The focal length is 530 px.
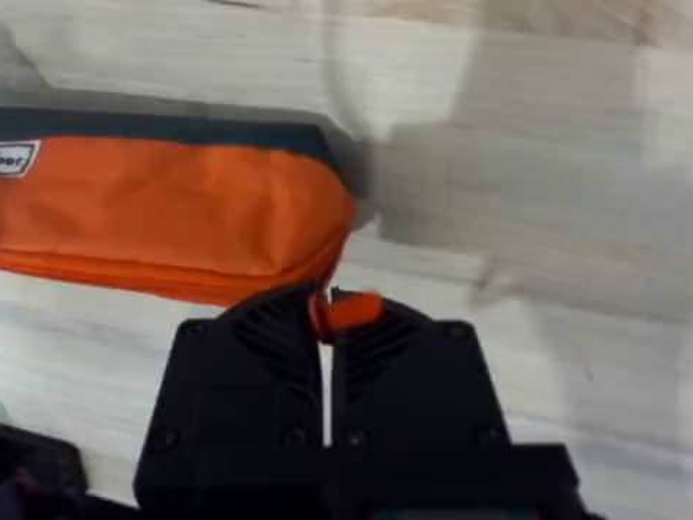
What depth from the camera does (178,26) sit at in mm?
264

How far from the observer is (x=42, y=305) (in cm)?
39.0

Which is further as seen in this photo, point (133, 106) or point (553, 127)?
point (133, 106)

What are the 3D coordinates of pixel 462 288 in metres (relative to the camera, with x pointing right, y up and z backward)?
(0.067, -0.016, -0.309)

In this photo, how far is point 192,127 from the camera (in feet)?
0.894

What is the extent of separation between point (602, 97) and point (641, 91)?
16 millimetres

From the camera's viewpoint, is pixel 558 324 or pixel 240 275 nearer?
pixel 240 275

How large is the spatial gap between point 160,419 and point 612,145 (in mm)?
230

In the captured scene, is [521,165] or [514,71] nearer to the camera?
[514,71]

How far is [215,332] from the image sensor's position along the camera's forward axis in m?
0.163

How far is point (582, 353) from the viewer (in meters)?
0.314

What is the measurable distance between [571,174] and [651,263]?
6.5 cm

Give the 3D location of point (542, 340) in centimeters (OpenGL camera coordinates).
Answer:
(11.4, -4.7, -31.5)

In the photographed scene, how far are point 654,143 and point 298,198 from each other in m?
0.166

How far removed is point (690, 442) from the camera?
33.0 cm

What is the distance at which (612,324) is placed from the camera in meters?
0.301

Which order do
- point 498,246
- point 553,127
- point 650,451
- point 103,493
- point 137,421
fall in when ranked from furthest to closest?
point 103,493 → point 137,421 → point 650,451 → point 498,246 → point 553,127

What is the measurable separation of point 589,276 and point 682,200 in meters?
0.057

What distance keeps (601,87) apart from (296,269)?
0.159m

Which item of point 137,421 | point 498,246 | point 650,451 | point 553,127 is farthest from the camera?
point 137,421

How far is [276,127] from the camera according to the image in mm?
270

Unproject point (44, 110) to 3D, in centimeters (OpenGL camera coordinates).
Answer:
(-16.6, 8.2, -28.2)

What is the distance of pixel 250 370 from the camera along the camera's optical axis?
15.0cm
